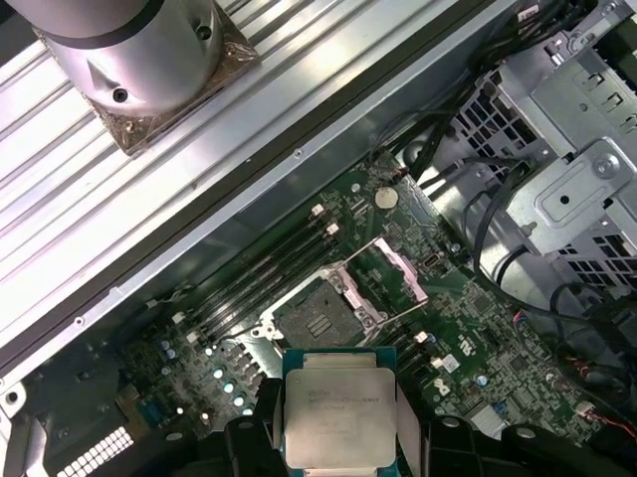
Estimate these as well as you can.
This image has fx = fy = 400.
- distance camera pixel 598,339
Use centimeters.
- 32.7 centimeters.
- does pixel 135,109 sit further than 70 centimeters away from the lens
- No.
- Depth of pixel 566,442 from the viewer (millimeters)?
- 100 millimeters.
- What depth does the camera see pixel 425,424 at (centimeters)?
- 11.5 centimeters.
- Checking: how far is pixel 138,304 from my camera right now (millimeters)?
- 283 millimeters.
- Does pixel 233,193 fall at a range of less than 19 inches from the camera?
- Yes.
